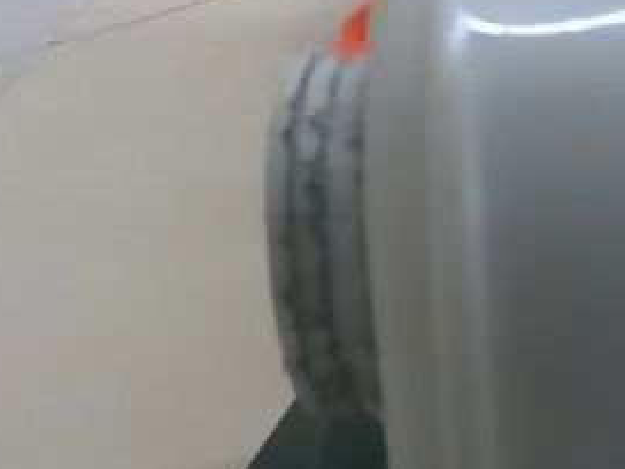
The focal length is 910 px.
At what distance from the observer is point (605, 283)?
0.165ft

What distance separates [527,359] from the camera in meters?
0.052

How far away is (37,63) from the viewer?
1.310 feet

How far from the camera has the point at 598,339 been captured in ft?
0.167
